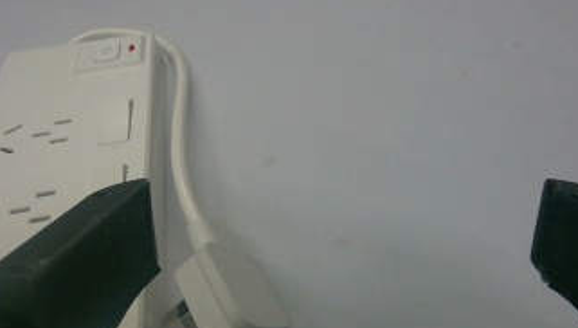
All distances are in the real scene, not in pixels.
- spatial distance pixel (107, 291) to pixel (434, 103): 20.2 cm
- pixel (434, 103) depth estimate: 22.6 cm
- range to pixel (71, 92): 21.1 cm
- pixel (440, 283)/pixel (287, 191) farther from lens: pixel (287, 191)
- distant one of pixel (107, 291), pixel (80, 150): pixel (80, 150)
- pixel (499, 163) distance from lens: 19.6 cm
